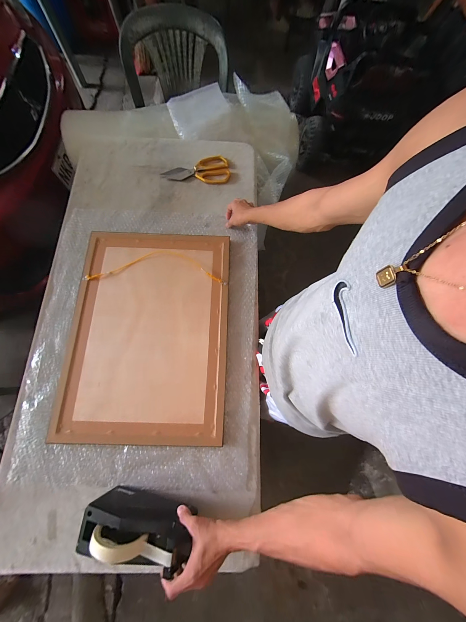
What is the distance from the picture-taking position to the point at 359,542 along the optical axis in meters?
0.253

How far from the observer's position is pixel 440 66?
1.173 metres

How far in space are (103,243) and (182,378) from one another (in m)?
0.459

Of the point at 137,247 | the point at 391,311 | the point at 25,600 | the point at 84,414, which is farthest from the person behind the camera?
the point at 25,600

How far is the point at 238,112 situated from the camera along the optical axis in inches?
36.10

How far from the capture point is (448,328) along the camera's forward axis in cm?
13.5

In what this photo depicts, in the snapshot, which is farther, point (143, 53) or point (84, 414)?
point (143, 53)

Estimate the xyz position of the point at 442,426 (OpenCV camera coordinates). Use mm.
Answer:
(126, 69, 134)

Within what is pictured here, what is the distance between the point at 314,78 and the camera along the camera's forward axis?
1.640 metres

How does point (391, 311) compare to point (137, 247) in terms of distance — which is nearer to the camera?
point (391, 311)

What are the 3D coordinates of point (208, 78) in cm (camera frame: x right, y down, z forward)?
(-12.1, -114.4, 109.5)

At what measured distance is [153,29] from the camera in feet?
2.948

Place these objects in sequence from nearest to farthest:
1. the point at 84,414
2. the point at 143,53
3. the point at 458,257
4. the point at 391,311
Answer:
the point at 458,257, the point at 391,311, the point at 84,414, the point at 143,53

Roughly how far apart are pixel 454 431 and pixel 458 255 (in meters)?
0.105

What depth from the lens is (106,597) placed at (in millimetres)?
1059

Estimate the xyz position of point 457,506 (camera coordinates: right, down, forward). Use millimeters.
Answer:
(124, 108, 122)

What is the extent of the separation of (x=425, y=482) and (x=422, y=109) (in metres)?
2.020

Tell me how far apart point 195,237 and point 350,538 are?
2.270 feet

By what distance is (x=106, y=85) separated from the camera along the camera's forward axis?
6.338ft

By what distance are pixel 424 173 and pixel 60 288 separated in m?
0.786

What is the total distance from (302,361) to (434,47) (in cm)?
191.3

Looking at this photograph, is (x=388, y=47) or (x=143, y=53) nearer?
(x=388, y=47)

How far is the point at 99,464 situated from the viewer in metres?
0.526
